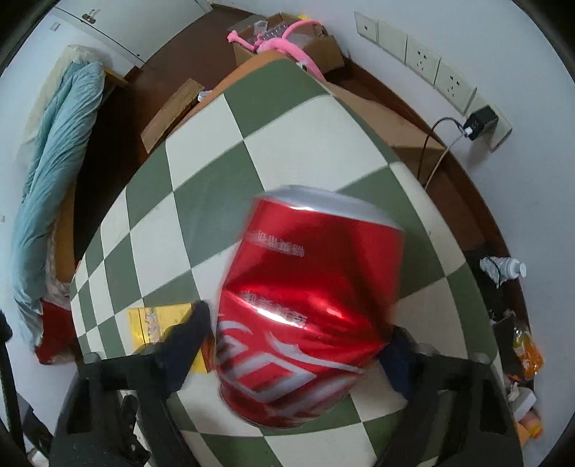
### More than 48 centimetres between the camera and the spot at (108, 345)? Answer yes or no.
no

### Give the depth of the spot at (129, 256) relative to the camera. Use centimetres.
About 19.7 centimetres from the camera.

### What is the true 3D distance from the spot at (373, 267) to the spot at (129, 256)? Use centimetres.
The distance is about 23.3 centimetres.

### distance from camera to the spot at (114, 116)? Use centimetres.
Looks like 122.9 centimetres.

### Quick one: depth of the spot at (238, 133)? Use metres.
I'd estimate 0.162 metres.

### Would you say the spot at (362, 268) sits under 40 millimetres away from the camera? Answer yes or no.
no

